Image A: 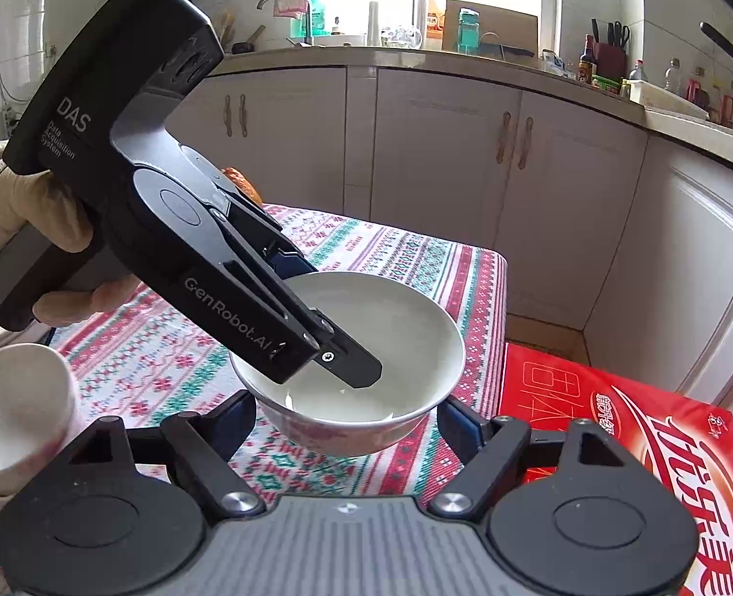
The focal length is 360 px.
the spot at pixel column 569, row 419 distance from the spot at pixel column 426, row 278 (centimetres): 21.2
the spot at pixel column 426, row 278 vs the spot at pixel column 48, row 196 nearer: spot at pixel column 48, row 196
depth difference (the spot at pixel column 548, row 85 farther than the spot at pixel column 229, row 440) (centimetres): 58.2
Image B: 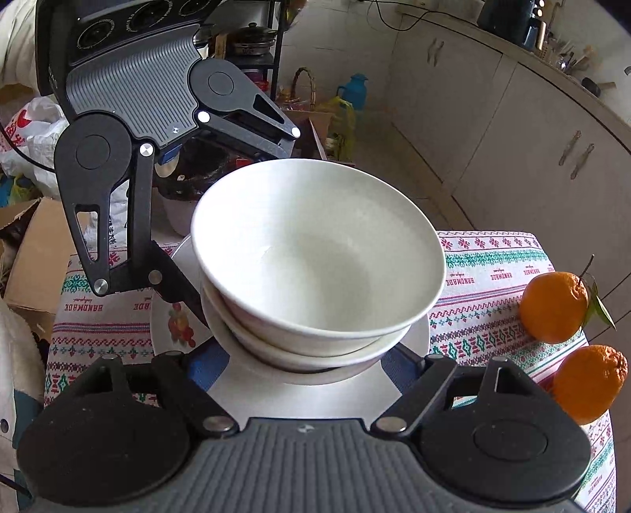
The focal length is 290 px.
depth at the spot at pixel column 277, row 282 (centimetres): 14.1
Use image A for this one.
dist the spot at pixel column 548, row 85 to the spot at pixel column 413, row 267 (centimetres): 68.6
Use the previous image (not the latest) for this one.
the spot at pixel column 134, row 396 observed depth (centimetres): 22.7
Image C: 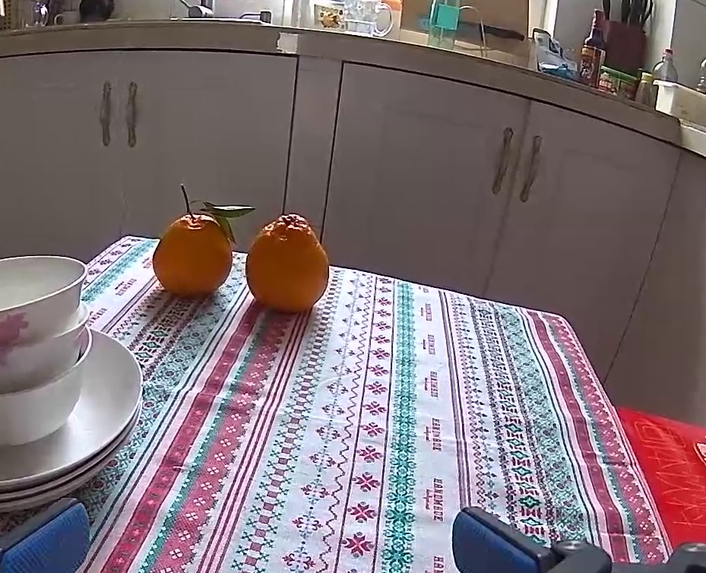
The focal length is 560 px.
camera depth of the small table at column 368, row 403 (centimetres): 43.7
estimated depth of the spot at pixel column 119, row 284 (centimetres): 54.7
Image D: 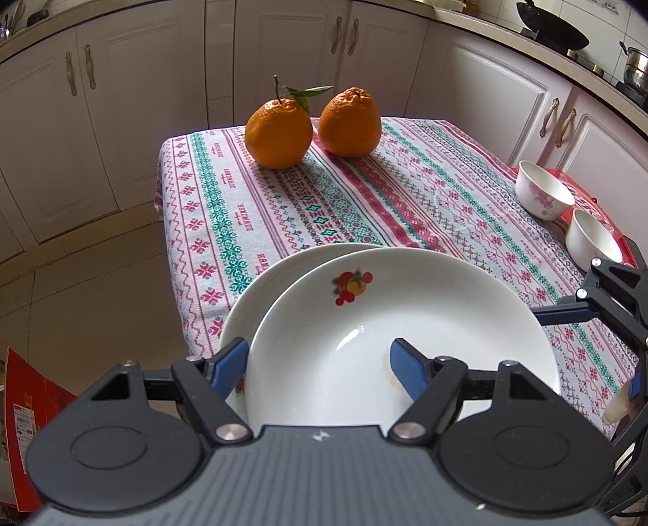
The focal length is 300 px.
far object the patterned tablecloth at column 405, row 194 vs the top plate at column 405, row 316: patterned tablecloth
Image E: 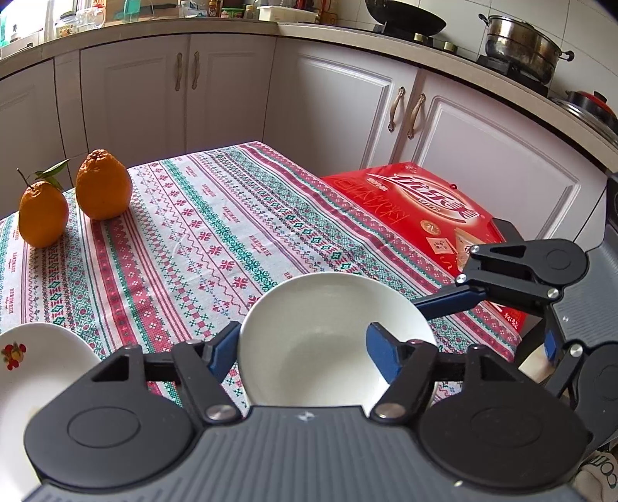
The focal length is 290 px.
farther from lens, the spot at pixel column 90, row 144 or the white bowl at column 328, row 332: spot at pixel column 90, row 144
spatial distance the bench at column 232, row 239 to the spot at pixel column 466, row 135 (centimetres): 66.0
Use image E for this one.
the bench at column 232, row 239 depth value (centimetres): 33.2
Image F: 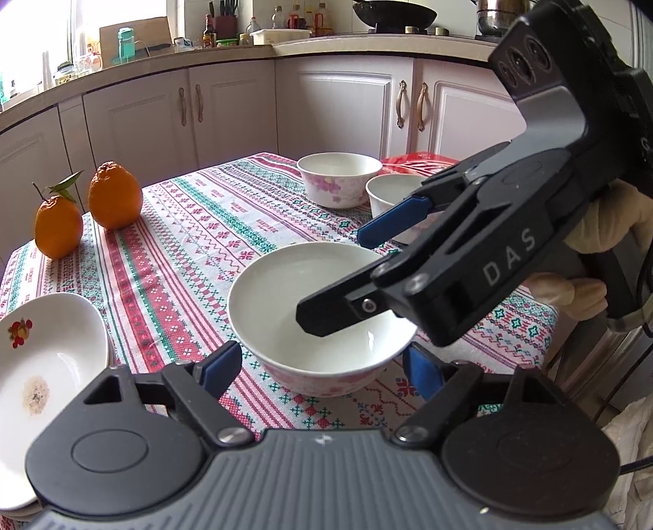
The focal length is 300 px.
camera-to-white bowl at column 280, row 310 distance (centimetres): 18.9
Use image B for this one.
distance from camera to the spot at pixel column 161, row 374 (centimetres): 8.0
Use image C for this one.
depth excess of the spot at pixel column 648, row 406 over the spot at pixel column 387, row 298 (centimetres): 47.6
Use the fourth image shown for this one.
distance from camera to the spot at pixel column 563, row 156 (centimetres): 64.3
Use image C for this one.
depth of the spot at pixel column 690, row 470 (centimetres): 44.2
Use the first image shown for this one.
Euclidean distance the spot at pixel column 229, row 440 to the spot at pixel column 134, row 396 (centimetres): 17.9
